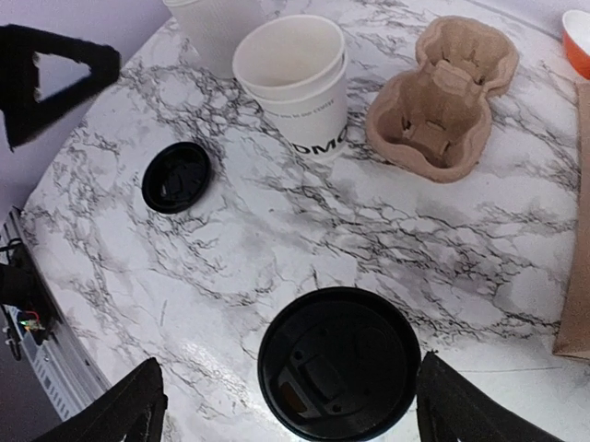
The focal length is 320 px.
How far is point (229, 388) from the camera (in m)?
0.27
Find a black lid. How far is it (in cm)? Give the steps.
Location: (177, 177)
Edges: (149, 206), (204, 151)
Span in pixels = sqrt((204 - 149)**2 + (206 - 151)**2) = 78 px
True span ~ 8.8 cm
Depth = focal length * true span / span in pixels = 320 * 8.8 / 78 = 36.1 cm
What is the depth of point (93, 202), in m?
0.40
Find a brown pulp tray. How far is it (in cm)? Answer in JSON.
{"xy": [429, 119], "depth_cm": 28.8}
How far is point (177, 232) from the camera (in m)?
0.34
